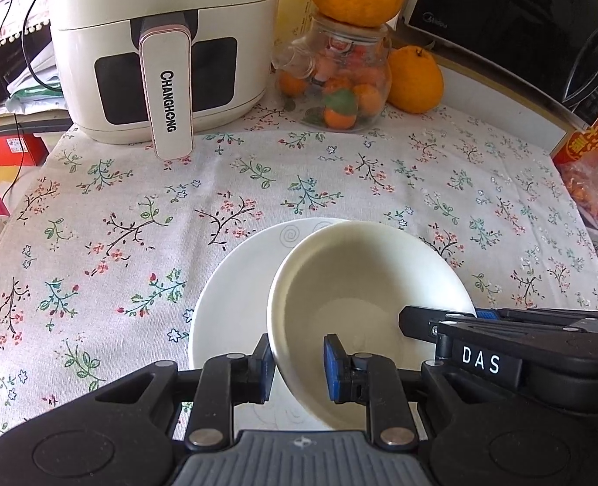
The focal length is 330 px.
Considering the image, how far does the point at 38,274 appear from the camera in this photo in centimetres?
20.1

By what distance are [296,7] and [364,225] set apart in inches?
13.09

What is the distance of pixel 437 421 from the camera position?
0.230ft

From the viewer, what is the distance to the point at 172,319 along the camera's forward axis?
206 millimetres

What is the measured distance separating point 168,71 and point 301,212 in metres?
0.159

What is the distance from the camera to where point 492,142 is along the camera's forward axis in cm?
45.9

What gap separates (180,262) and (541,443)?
0.775 feet

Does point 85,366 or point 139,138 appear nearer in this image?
point 85,366

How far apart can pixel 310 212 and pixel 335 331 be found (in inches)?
5.28

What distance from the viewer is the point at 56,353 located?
0.172 meters

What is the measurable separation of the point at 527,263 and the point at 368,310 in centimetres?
26.3

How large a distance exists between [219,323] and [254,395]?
0.078 metres

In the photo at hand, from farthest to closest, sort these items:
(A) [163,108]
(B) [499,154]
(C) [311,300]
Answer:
(B) [499,154]
(A) [163,108]
(C) [311,300]

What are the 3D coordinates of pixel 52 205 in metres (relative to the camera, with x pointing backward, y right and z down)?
(-0.236, -0.228, -0.039)

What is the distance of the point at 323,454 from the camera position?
52mm

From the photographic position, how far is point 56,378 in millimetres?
163

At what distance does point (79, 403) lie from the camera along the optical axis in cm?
5.9

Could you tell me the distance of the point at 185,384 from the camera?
8.7cm

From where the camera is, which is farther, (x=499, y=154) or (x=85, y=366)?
(x=499, y=154)

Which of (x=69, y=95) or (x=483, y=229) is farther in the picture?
(x=483, y=229)

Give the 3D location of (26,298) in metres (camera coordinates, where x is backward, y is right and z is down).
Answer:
(-0.189, -0.219, 0.039)

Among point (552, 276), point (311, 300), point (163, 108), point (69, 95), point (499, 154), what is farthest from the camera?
point (499, 154)

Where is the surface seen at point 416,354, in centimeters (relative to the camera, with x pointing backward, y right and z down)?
(-17.0, 6.8, 6.3)
